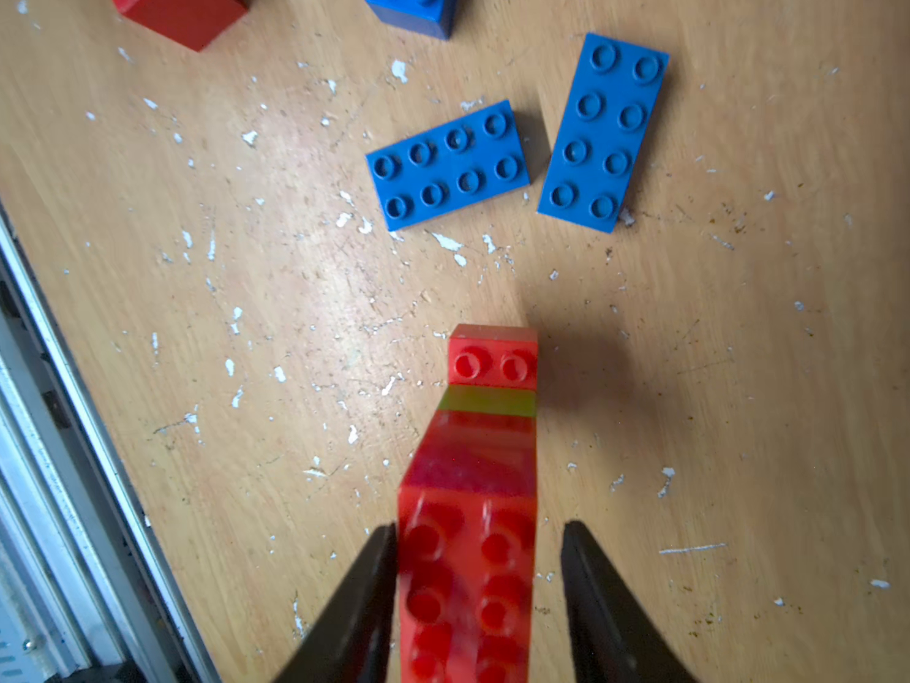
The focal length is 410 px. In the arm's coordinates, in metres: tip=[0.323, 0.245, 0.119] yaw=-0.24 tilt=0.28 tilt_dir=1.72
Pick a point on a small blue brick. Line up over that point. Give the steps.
Small blue brick: pixel (618, 71)
Going straight down, the gripper lands at: (471, 547)
Gap right in the picture: about 0.043 m
Gap up in the picture: about 0.120 m
Picture right, in the arm's axes = (cos(yaw), sin(yaw)) = (cos(-0.24), sin(-0.24)) = (0.971, -0.238)
Picture up, in the arm's axes = (-sin(yaw), cos(yaw)) = (0.238, 0.971)
Move = gap right * picture right + gap up * picture up = 0.043 * (0.971, -0.238) + 0.120 * (0.238, 0.971) = (0.070, 0.106) m
Goal = tip + move = (0.323, 0.245) + (0.070, 0.106) = (0.393, 0.351) m
Length of the move = sqrt(0.070^2 + 0.106^2) = 0.127 m
Lined up to begin with (within 0.02 m)? 0.127 >= 0.02, so no
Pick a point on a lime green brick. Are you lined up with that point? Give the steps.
Lime green brick: pixel (491, 400)
Going straight down, the gripper lands at: (471, 547)
Gap right in the picture: about 0.002 m
Gap up in the picture: about 0.017 m
Picture right, in the arm's axes = (cos(yaw), sin(yaw)) = (cos(-0.24), sin(-0.24)) = (0.971, -0.238)
Picture up, in the arm's axes = (-sin(yaw), cos(yaw)) = (0.238, 0.971)
Move = gap right * picture right + gap up * picture up = 0.002 * (0.971, -0.238) + 0.017 * (0.238, 0.971) = (0.006, 0.016) m
Goal = tip + move = (0.323, 0.245) + (0.006, 0.016) = (0.329, 0.261) m
Length of the move = sqrt(0.006^2 + 0.016^2) = 0.017 m
Lined up (within 0.02 m)? 0.017 < 0.02, so yes
